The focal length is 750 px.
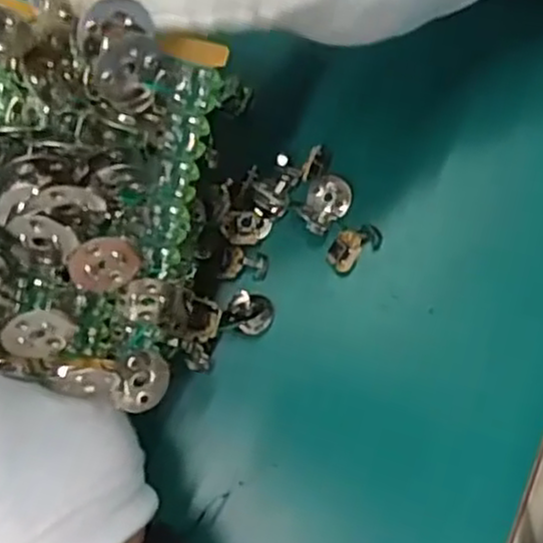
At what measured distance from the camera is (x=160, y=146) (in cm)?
17.0

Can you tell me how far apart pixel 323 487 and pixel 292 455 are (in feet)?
0.092

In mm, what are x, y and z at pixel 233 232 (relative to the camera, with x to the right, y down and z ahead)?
(-12, -13, 246)

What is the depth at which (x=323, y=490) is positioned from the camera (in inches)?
18.94

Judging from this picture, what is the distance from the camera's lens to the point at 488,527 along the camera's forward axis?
0.476 metres

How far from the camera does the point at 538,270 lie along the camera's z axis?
509 millimetres

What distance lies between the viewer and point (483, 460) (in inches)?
19.52

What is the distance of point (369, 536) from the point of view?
46.9 cm

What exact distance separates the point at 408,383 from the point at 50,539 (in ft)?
1.268

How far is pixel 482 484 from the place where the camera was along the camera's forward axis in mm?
489

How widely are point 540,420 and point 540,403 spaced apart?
11 millimetres

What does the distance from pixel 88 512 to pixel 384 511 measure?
349 millimetres

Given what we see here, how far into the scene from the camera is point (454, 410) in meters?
0.508

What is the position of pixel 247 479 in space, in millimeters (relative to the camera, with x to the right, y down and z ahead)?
(-15, 132, 473)

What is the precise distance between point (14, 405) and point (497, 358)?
410 millimetres

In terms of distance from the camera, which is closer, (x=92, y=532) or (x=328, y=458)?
(x=92, y=532)

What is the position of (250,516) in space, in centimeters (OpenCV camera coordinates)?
(-1.3, 15.1, 46.2)

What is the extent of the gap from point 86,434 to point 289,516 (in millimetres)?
319

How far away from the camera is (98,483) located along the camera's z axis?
16.9 centimetres
